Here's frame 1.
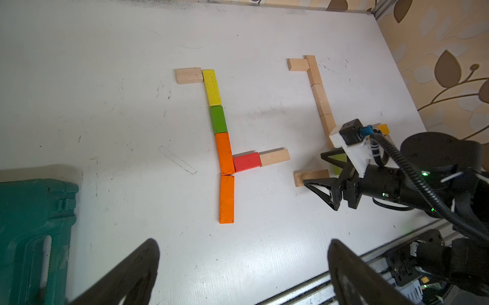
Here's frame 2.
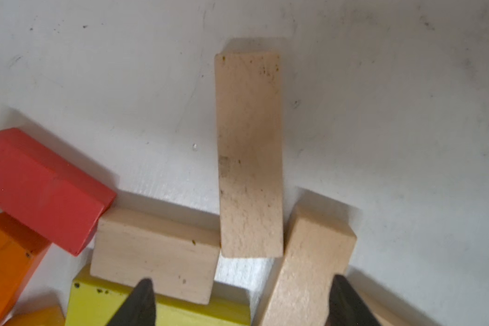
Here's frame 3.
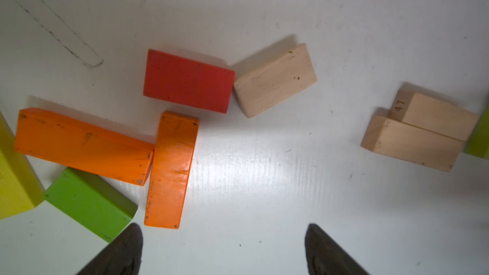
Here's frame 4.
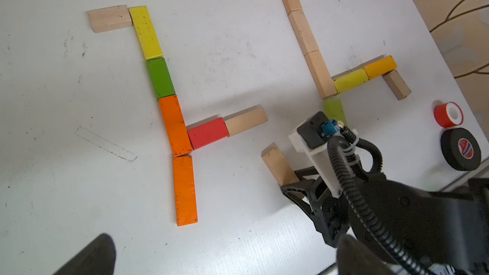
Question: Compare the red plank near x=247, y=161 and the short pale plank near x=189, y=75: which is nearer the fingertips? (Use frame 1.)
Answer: The red plank

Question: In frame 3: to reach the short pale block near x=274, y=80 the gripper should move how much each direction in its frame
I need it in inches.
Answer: 1.5 inches to the right, 2.1 inches up, 2.9 inches forward

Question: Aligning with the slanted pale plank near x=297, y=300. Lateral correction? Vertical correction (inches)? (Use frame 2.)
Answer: 1.3 inches to the right, 2.3 inches down

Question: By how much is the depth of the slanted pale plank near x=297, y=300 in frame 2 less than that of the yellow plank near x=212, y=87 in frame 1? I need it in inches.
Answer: 9.6 inches

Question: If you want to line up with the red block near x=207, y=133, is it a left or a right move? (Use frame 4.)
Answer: Left

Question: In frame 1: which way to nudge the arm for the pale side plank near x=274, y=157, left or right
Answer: Right

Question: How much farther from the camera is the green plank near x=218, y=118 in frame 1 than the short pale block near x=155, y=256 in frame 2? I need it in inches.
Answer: 9.1 inches

